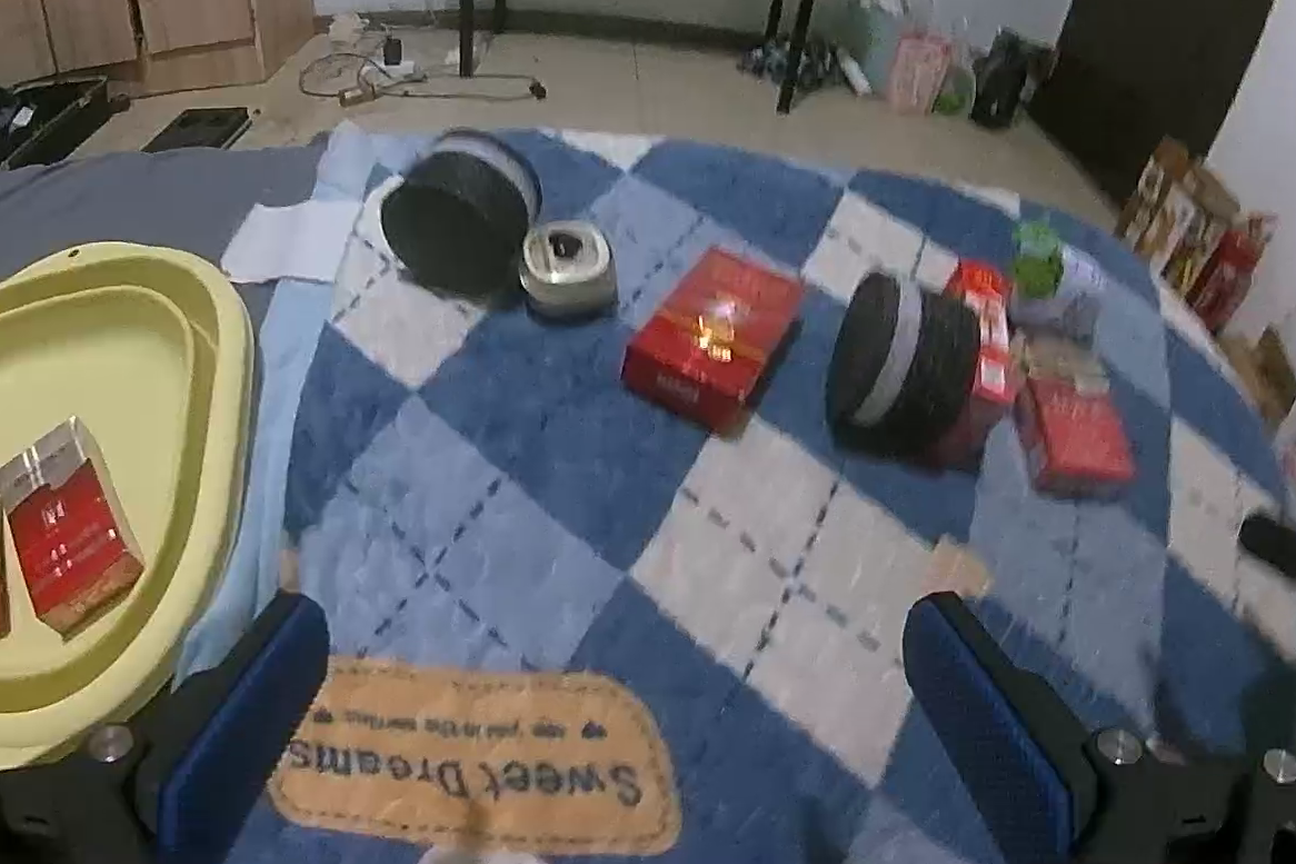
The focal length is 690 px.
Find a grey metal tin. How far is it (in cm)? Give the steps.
Position in the image: (570, 272)
Opposite edges: (569, 220), (569, 320)
Size in the image = 320 - 220 = 100 px
Actual size ~ 4.9 cm
Depth = focal length * actual size / size in the image = 690 * 4.9 / 100 = 33.8 cm
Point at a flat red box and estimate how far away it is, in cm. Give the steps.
Position in the image: (715, 339)
Opposite edges: (659, 306), (771, 367)
Size in the image = sqrt((771 - 659)**2 + (367 - 306)**2) = 128 px
Actual size ~ 5.7 cm
Depth = focal length * actual size / size in the image = 690 * 5.7 / 128 = 30.7 cm
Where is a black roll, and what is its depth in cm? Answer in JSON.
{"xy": [898, 367], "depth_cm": 25.7}
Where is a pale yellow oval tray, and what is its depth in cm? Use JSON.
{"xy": [220, 361], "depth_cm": 26.3}
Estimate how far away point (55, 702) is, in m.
0.167
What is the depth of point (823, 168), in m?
0.437
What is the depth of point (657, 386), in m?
0.299
